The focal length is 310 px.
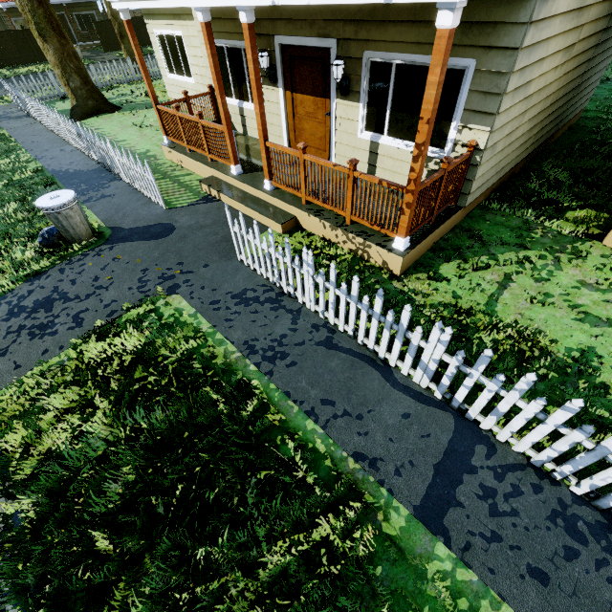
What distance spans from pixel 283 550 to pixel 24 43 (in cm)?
3851

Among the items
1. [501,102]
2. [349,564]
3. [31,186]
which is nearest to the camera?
[349,564]

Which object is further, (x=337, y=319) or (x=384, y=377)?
(x=337, y=319)

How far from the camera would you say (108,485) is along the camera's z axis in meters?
3.07

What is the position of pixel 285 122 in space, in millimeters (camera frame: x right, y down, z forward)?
(-510, -4544, 7594)

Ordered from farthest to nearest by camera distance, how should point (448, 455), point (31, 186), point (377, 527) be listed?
point (31, 186) > point (448, 455) > point (377, 527)

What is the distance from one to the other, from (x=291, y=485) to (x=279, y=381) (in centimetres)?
118

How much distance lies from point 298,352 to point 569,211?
615 cm

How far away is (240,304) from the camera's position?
4848 millimetres

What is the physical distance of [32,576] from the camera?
2568 mm

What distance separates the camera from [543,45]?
4.51 meters

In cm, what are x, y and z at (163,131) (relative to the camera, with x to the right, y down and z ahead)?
(-396, -487, 854)

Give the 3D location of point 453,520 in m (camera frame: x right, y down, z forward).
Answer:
(1.35, 1.97, 2.80)

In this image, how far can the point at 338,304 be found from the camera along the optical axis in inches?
179

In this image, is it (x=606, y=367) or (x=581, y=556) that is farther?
(x=606, y=367)

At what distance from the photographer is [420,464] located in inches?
124

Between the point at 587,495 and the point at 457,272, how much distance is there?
10.3 feet

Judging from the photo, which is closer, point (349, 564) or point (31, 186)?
point (349, 564)

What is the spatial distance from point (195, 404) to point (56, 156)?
11027 mm

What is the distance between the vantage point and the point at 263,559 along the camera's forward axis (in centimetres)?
254

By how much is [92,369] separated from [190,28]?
1094 centimetres

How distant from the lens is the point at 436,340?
3.12 meters

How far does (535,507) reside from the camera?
284 cm
